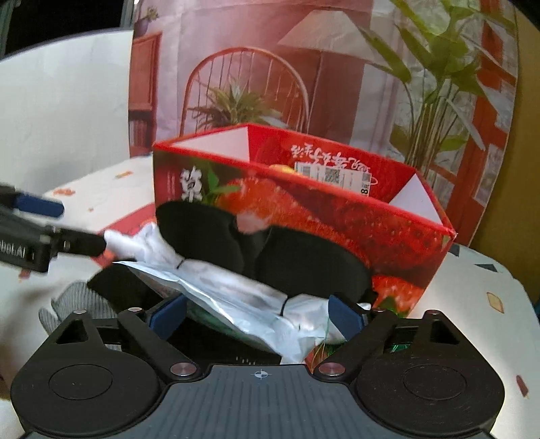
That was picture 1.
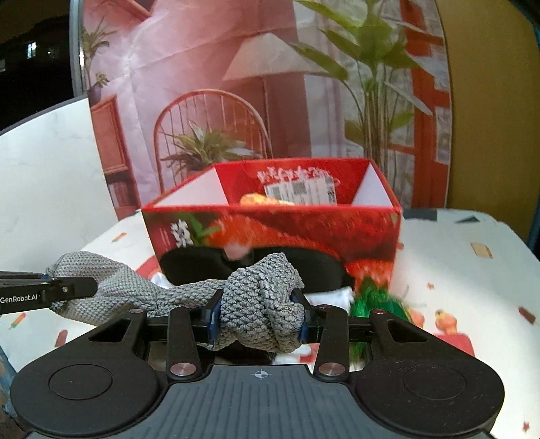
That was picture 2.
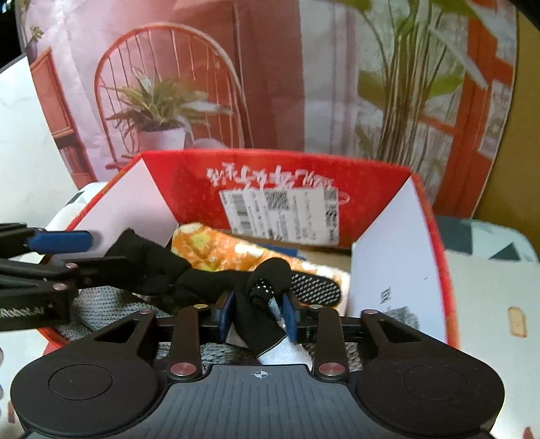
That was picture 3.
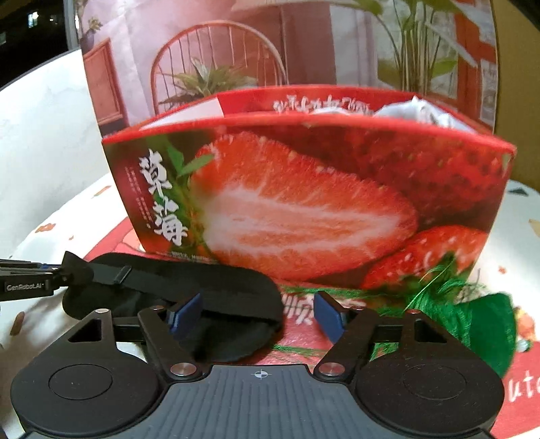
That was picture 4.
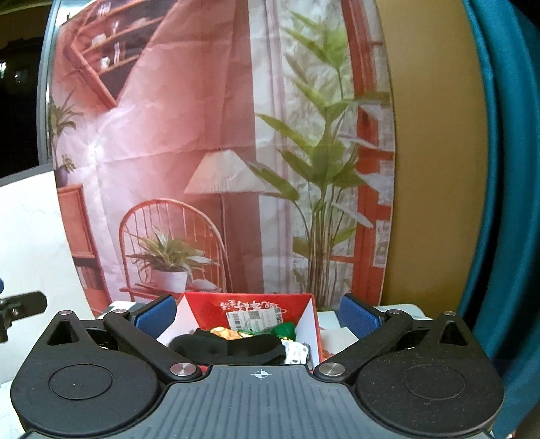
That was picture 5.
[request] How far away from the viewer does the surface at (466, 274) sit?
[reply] 55.1 centimeters.
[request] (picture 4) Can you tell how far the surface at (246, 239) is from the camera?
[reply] 19.1 centimeters.
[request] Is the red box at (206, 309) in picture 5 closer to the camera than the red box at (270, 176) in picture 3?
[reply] No.
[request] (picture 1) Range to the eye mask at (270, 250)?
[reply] 22.2 centimeters.
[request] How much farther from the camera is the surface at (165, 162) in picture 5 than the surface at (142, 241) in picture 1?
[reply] 45.3 centimeters.
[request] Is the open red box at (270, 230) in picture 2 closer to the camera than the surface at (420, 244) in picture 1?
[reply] No.
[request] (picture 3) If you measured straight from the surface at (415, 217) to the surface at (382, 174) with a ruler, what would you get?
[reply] 5.8 centimeters.
